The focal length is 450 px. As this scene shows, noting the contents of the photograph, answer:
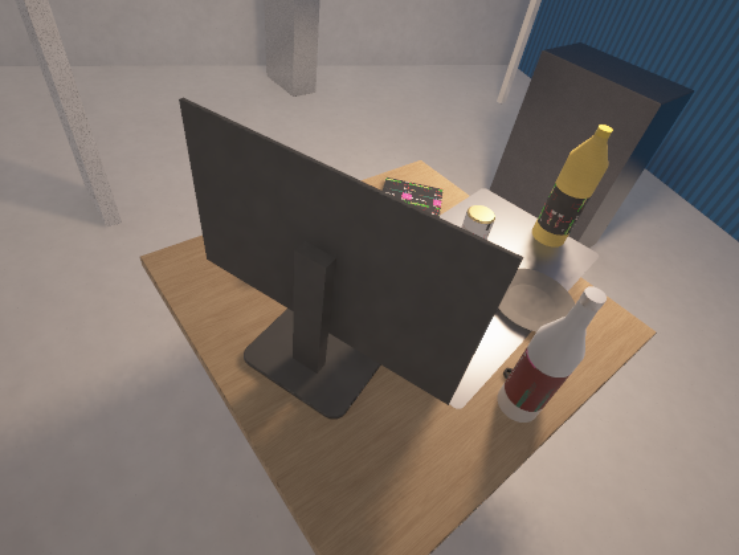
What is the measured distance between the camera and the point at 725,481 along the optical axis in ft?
5.35

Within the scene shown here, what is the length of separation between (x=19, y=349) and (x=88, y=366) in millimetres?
263

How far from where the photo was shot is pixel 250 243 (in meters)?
0.73

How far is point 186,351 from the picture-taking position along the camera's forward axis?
1.71m

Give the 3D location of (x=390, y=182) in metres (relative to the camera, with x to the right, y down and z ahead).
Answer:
(0.058, -0.266, 1.258)

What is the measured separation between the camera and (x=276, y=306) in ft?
3.01

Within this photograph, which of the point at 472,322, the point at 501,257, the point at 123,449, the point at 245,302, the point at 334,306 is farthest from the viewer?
the point at 123,449

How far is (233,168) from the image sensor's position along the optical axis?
645mm

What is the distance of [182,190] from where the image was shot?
93.21 inches

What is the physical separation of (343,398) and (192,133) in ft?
1.60

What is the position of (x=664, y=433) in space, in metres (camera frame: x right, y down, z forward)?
(1.118, 0.593, 1.731)

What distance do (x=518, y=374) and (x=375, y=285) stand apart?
31.0 centimetres

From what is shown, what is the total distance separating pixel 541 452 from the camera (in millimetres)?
1617

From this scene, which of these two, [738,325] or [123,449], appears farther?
[738,325]

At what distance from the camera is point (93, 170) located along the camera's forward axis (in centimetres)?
190.0

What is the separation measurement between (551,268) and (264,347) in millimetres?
712

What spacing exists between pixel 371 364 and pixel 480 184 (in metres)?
2.17

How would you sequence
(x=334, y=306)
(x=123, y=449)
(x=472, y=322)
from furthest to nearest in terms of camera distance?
(x=123, y=449)
(x=334, y=306)
(x=472, y=322)

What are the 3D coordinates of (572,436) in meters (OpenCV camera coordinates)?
(0.746, 0.583, 1.675)

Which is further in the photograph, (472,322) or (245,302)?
(245,302)

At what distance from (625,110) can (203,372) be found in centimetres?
195.1

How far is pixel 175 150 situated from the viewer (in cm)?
261.0
